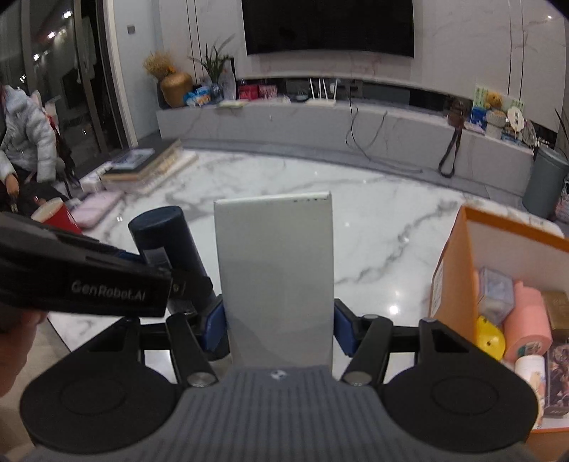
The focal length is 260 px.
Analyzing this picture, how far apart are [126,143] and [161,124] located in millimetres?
452

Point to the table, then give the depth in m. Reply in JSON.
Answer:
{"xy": [384, 220], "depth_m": 0.408}

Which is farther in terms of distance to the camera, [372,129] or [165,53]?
[165,53]

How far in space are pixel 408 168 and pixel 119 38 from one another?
2841mm

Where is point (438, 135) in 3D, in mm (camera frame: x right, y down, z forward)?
(971, -637, 1340)

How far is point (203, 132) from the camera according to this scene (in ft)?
7.062

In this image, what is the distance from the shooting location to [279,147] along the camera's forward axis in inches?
73.26

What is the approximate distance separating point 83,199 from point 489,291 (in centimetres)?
80.6

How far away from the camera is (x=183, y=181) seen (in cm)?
57.5

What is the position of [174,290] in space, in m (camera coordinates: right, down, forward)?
(-0.056, 0.027, 0.131)

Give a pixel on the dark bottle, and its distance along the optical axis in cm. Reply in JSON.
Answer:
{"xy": [160, 231], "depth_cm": 14.5}

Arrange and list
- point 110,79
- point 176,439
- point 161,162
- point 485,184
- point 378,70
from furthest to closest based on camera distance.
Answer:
point 110,79
point 378,70
point 485,184
point 161,162
point 176,439

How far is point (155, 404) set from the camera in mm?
44

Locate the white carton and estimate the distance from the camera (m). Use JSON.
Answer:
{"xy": [277, 274], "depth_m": 0.116}

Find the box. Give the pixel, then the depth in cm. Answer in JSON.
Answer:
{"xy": [459, 270], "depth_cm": 18.7}

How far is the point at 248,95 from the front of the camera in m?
1.968

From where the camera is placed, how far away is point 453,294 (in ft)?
0.608

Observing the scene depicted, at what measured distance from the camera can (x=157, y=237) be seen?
0.145 m

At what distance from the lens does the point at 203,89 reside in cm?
202.3

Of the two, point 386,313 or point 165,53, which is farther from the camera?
point 165,53

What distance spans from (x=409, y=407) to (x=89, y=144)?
313.1 centimetres
